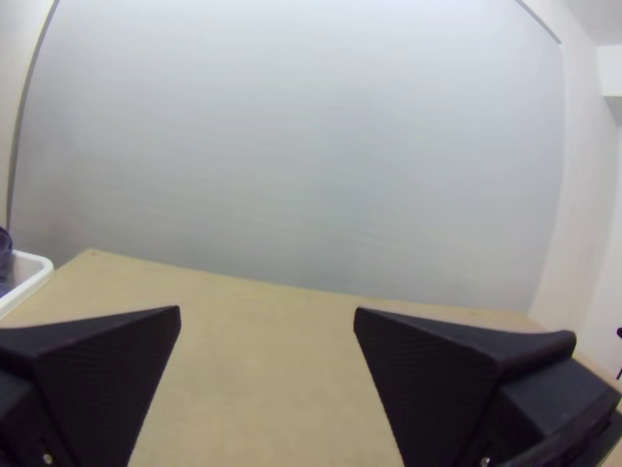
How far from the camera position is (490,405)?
0.045 metres

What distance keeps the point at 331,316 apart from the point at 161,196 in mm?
444

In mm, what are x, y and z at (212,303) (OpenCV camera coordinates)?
(-124, 89, 356)

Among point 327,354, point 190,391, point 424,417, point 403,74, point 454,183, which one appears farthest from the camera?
point 454,183

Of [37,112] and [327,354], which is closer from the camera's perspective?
[327,354]

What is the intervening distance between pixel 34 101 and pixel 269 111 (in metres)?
0.613

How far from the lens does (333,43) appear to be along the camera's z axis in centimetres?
59.2

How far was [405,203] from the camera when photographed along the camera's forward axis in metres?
0.742

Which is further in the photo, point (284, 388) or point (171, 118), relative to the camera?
point (171, 118)

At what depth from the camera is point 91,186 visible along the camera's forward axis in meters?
0.545

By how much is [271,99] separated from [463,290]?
2.633 feet

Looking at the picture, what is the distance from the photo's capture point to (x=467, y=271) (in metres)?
0.866

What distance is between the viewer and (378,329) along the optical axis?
94 mm

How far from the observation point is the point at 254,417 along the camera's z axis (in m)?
0.200

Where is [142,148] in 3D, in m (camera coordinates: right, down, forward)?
(-0.360, -0.191, 0.557)

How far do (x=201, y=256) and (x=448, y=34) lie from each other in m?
0.901

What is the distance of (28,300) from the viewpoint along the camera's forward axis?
0.229m

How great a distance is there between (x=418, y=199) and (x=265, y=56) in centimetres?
51.1

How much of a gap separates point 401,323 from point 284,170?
594 mm

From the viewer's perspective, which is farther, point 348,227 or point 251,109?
point 348,227

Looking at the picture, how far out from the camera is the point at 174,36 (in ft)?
1.668

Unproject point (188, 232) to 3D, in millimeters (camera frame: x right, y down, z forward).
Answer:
(-271, -4, 626)

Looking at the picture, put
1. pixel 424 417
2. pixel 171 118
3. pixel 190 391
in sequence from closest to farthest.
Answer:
1. pixel 424 417
2. pixel 190 391
3. pixel 171 118
